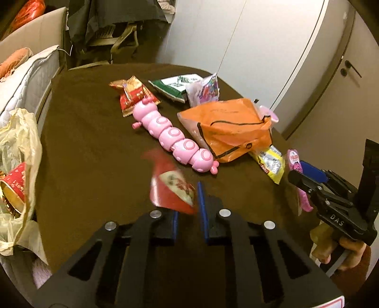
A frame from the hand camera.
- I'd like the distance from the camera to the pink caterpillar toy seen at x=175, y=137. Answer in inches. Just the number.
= 7.0
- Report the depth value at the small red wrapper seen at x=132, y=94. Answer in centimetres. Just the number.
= 21.0
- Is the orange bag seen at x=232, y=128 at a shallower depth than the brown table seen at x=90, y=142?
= no
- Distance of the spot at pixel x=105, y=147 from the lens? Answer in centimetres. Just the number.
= 16.1
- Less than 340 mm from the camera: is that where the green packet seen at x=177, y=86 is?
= yes
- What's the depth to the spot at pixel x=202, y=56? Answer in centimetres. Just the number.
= 79.5
